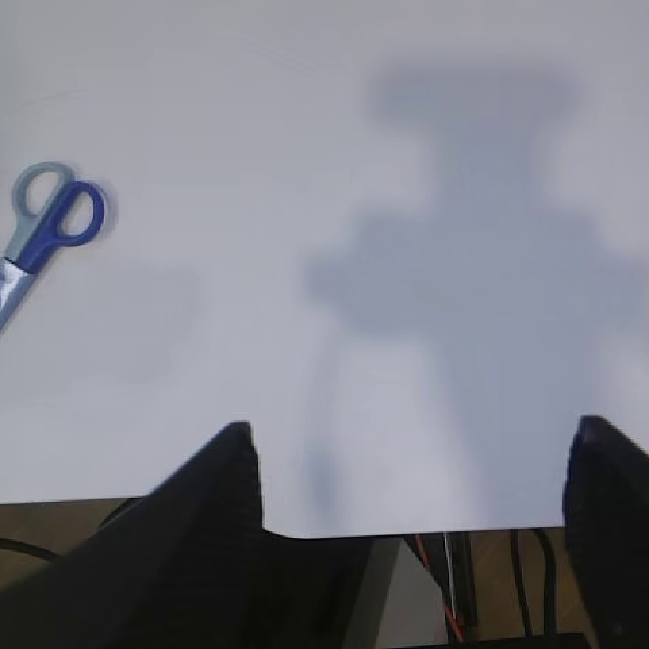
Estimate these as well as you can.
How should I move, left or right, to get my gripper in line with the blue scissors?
left
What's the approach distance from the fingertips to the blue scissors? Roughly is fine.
~0.23 m
